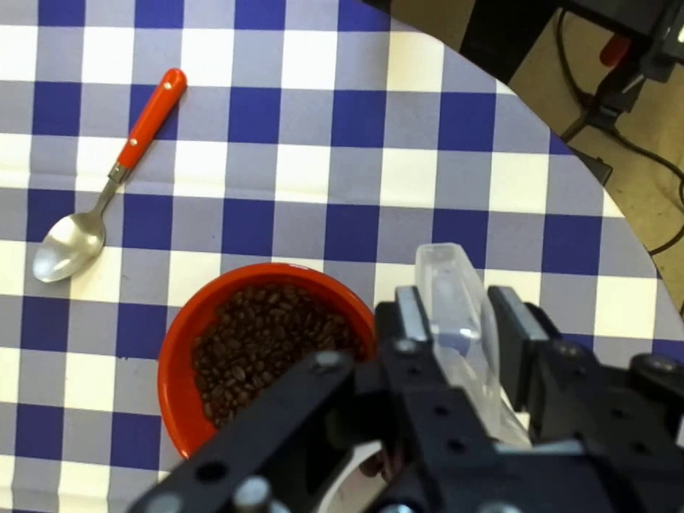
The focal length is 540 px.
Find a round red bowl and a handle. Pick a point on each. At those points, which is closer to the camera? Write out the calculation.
Round red bowl: at (189, 428), depth ≈ 38.2 cm
Handle: at (173, 85), depth ≈ 42.5 cm
Compare the depths: 38.2 < 42.5
Answer: round red bowl
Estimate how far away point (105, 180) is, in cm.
44.2
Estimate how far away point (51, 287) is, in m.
0.447
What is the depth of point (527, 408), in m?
0.142
